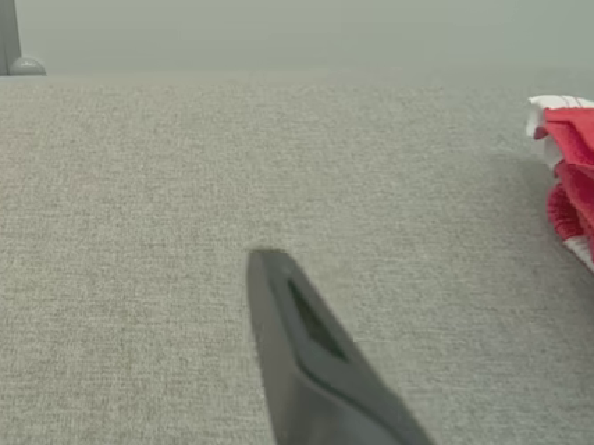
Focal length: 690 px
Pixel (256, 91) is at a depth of 41.2 cm.
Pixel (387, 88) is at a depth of 43.0 cm.
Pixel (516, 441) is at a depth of 22.9 cm.
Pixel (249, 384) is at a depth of 22.5 cm.
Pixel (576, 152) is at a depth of 28.8 cm.
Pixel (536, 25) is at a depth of 79.1 cm.
